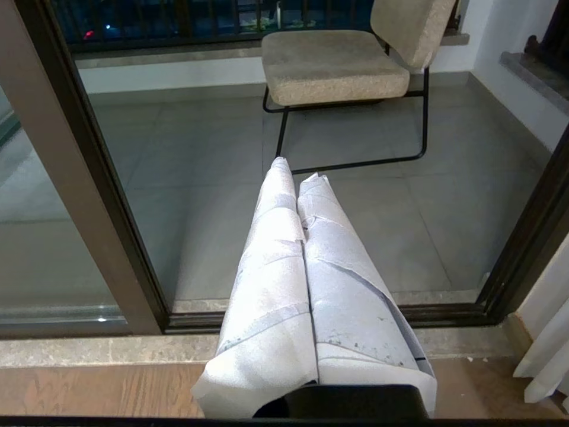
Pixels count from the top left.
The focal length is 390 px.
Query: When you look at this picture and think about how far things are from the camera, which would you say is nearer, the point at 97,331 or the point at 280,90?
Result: point at 97,331
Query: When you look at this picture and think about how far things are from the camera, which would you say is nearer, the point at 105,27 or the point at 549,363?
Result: point at 549,363
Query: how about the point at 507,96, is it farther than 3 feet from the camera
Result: Yes
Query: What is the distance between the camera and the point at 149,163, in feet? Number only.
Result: 5.8
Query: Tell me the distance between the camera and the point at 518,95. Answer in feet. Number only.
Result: 6.4
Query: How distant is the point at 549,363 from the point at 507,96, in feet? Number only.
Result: 5.1
